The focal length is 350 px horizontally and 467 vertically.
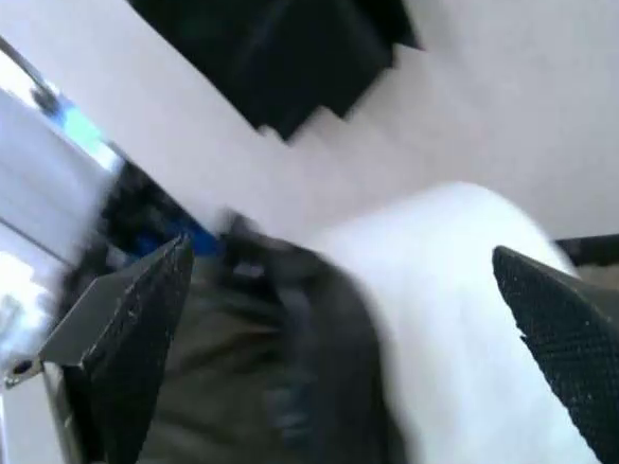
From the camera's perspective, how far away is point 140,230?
90.3 cm

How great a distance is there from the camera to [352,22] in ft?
1.17

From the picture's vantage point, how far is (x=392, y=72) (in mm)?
434

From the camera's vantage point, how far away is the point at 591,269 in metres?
0.54

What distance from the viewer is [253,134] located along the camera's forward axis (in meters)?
0.59
